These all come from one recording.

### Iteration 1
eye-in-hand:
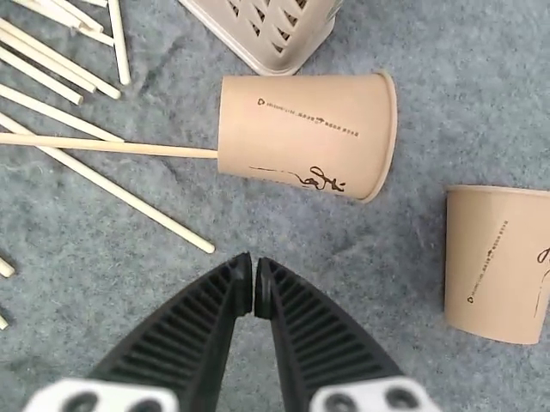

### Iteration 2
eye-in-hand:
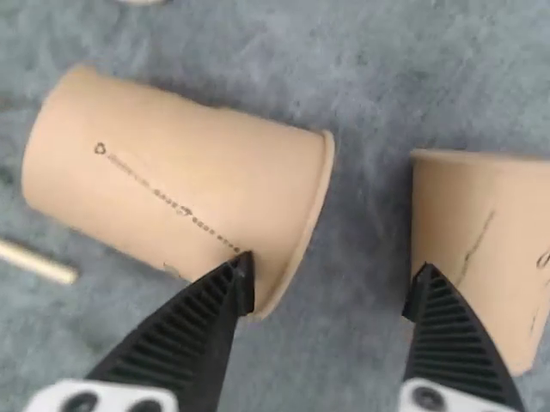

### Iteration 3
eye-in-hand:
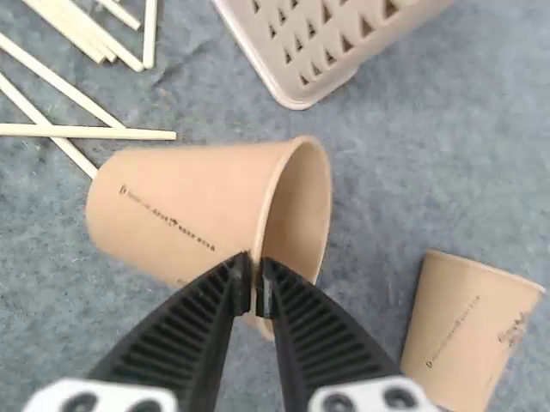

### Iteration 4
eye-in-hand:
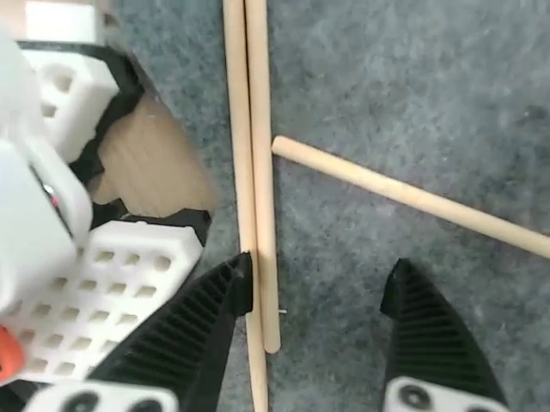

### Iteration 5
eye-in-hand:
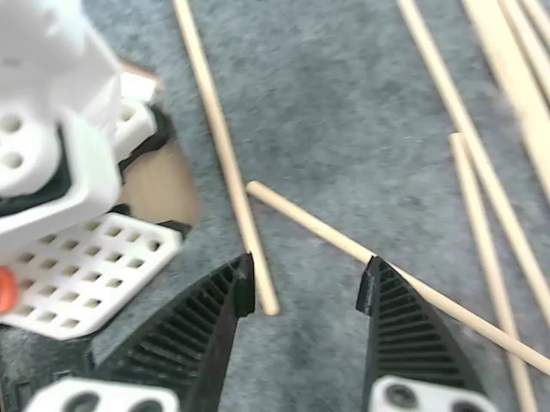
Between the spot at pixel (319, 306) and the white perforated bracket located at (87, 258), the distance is 101 millimeters.
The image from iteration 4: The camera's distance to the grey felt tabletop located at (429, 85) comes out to 122 millimeters.
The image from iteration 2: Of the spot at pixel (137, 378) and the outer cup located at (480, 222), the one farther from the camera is the outer cup located at (480, 222).
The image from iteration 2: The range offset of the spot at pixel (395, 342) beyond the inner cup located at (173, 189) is 82 millimeters.
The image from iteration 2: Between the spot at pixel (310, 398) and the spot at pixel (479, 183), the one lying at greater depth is the spot at pixel (310, 398).
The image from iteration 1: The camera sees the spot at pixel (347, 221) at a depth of 258 millimeters.
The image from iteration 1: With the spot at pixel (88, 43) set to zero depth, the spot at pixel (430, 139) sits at 44 millimeters.
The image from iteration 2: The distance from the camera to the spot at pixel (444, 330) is 94 millimeters.
